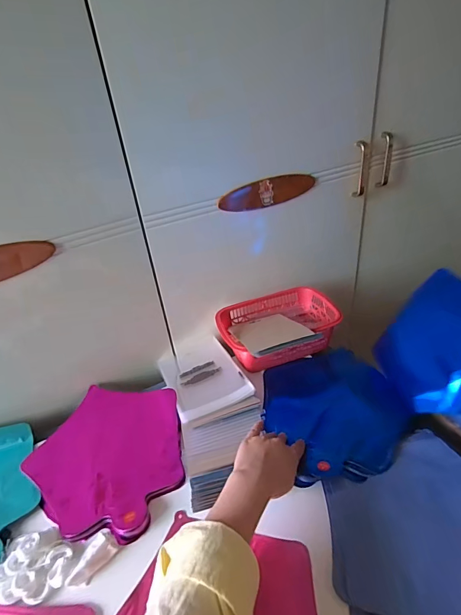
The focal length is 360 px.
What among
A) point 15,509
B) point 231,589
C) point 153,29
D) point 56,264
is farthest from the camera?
point 56,264

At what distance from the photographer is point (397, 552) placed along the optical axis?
41.0 centimetres

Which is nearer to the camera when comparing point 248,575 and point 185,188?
point 248,575

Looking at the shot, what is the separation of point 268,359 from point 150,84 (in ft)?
1.823

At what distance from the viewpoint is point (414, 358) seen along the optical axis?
23.45 inches

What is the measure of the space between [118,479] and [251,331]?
1.120 ft

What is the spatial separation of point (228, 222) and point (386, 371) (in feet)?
1.359

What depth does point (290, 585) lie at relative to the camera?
0.397m

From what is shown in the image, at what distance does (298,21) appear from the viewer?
2.057 feet

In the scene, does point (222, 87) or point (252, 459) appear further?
point (222, 87)

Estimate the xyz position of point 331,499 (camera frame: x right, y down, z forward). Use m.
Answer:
(0.130, 0.248, 0.470)

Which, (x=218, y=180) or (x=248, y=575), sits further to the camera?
(x=218, y=180)

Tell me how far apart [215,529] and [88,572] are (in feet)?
0.653

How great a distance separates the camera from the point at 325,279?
0.866 metres

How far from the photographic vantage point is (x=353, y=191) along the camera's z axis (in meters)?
0.750

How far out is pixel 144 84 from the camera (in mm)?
682

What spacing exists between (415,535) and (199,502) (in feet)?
0.849

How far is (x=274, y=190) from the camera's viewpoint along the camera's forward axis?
2.150ft

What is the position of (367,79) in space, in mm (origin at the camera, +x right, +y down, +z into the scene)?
(243, -406, 649)

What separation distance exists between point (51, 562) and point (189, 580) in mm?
241

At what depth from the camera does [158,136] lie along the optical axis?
2.350 ft

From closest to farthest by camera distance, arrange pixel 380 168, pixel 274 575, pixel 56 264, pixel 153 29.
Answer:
pixel 274 575 < pixel 153 29 < pixel 380 168 < pixel 56 264

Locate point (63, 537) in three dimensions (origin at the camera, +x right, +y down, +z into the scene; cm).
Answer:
(-20.9, 28.9, 45.8)
